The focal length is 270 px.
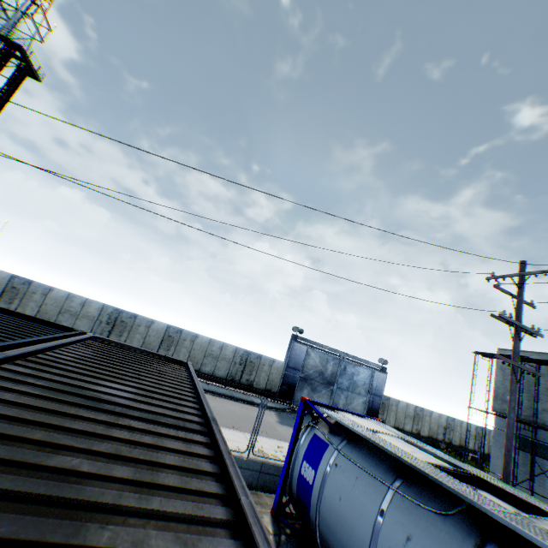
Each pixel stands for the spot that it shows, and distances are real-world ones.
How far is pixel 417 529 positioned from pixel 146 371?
5103 mm

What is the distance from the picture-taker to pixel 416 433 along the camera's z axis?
97.6 feet

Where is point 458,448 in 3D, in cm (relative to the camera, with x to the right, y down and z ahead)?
(2117, 1999, 3144)

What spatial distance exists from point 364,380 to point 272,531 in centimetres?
2391

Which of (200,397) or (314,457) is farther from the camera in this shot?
(314,457)

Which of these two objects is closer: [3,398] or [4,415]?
[4,415]

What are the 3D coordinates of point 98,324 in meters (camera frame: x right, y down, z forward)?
(-13.25, 3.79, 20.73)

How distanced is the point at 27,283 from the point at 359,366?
29088mm

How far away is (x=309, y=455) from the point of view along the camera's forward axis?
688cm

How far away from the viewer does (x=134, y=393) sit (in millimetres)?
3688

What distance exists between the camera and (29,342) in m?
4.09

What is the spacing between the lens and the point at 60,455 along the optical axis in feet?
6.00

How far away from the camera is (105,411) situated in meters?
2.81

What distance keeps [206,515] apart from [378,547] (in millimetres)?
4496

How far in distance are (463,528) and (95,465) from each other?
4.81 meters

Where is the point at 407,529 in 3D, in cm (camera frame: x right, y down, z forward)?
(205, 393, 421)

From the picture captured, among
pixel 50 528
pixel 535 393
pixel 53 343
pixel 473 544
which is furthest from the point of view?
pixel 535 393

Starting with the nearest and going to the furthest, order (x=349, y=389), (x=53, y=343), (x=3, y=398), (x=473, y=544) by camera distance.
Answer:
(x=3, y=398) → (x=473, y=544) → (x=53, y=343) → (x=349, y=389)

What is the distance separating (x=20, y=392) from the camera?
260 cm

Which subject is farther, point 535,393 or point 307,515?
point 535,393

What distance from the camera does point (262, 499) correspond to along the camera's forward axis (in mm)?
7852

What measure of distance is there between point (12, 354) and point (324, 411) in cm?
642

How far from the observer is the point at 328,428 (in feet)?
23.3
